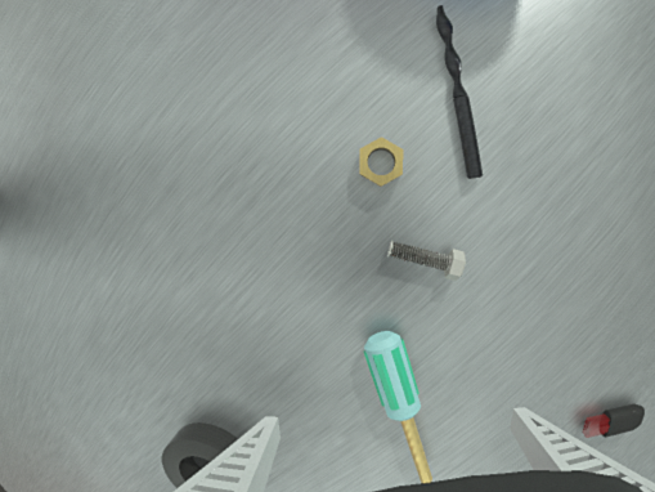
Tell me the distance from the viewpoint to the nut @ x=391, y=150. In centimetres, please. 16.0
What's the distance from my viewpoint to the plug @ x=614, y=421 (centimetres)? 16.2
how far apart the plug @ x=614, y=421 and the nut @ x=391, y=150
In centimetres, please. 20.9
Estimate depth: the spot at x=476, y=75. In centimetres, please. 16.0
